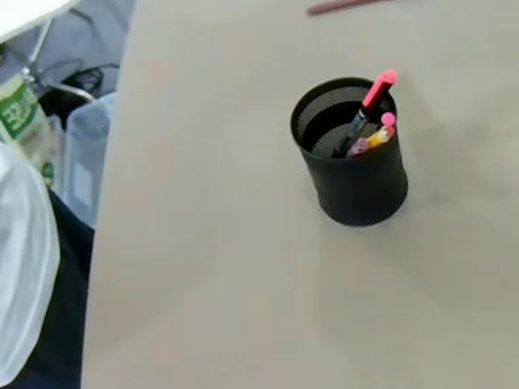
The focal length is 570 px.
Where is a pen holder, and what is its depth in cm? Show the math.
Pixel: (359, 188)
Opposite edges: (326, 82), (382, 220)
Size in pixels = sqrt((382 - 326)^2 + (220 - 82)^2) = 149 px
Physical size ≈ 12.5 cm
Depth = focal length * physical size / size in pixels = 570 * 12.5 / 149 = 47.8 cm
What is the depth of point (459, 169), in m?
0.50
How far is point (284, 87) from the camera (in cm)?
58.5
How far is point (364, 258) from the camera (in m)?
0.48
